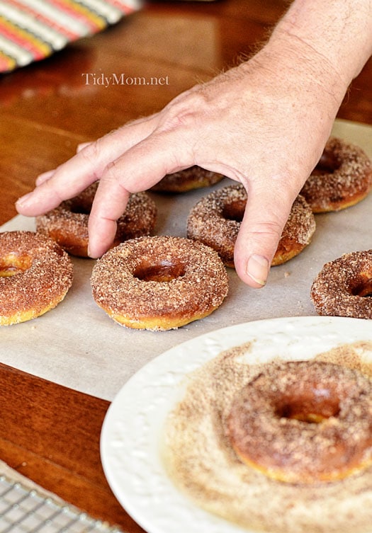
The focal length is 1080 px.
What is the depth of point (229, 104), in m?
0.655
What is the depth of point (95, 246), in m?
0.682
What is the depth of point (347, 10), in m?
0.687
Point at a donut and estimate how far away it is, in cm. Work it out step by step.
Pixel: (159, 282)
Edges: (92, 285), (227, 279)
Size in the image = sqrt((227 - 92)**2 + (285 - 279)**2) = 135 px
True size ~ 8.0 cm
Depth = focal length * true size / size in the image = 1080 * 8.0 / 135 = 64.0 cm
